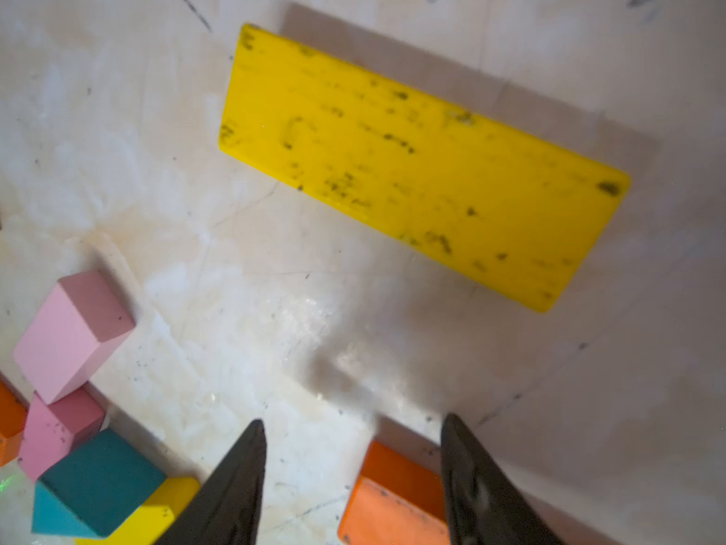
Determine whether the yellow bar seen at column 422, row 167 lies to the right or left of the gripper in image coordinates.
=> Right
As pictured, are the gripper fingers to the right or the left of the flat-lying orange bar seen at column 393, row 497?
=> Left
With the flat-lying orange bar seen at column 393, row 497 as the fixed target, is the yellow bar seen at column 422, row 167 moved down or up in the image?
=> Down
